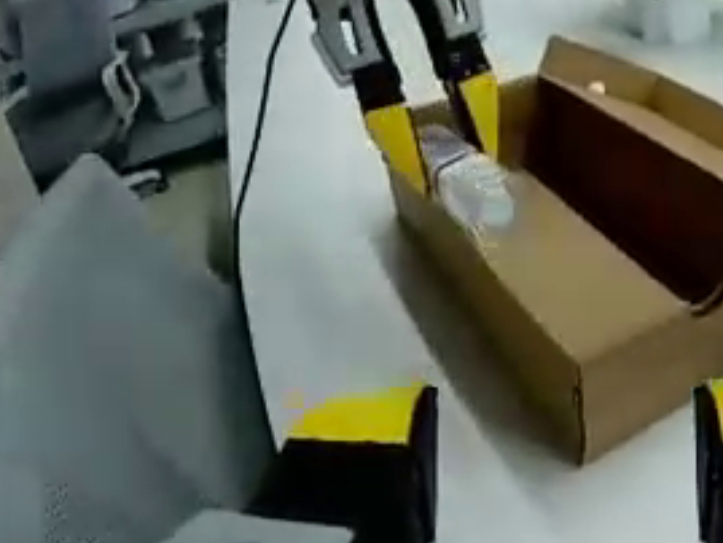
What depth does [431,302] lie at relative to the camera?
405 mm

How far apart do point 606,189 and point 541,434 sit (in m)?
0.210

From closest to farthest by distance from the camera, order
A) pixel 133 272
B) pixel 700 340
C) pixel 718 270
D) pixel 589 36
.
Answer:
pixel 700 340
pixel 718 270
pixel 133 272
pixel 589 36

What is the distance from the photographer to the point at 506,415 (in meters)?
0.316

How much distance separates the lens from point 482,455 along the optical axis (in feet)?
0.986

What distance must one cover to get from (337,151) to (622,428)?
1.465 feet

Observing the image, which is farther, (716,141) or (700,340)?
(716,141)

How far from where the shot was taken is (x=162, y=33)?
267.7cm

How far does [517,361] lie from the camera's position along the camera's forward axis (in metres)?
0.310

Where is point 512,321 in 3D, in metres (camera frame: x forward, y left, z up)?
(0.286, -0.076, -0.027)

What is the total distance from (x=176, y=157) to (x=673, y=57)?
2.509 m

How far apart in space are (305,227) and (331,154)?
0.133 meters

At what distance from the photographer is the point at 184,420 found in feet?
1.150

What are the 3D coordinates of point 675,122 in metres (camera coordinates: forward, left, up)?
(0.476, -0.304, 0.142)

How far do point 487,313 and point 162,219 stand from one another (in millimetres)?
2175

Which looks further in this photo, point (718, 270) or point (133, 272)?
point (133, 272)

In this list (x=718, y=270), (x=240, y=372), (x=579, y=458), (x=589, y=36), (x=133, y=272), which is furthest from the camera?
(x=589, y=36)

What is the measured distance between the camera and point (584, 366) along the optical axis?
0.730 feet

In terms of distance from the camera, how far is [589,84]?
0.479 metres

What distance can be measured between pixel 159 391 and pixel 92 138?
1.900 meters

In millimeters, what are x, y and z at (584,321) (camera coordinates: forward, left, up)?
(348, -142, -35)

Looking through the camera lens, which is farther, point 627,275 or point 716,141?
point 716,141

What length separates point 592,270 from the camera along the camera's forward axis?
38.1 centimetres
